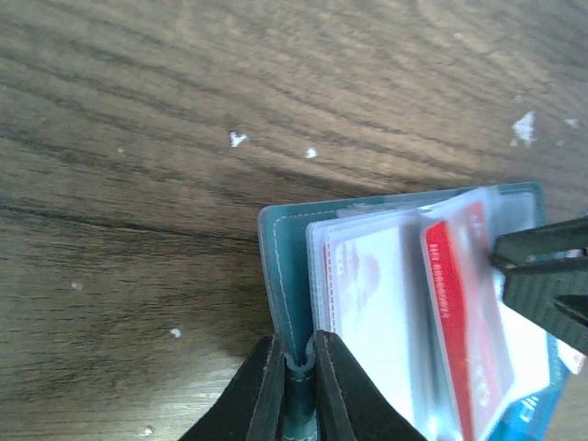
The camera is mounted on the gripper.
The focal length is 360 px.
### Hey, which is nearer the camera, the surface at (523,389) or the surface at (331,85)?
The surface at (331,85).

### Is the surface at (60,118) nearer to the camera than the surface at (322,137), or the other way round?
The surface at (60,118).

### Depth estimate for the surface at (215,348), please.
Around 11.4 cm.

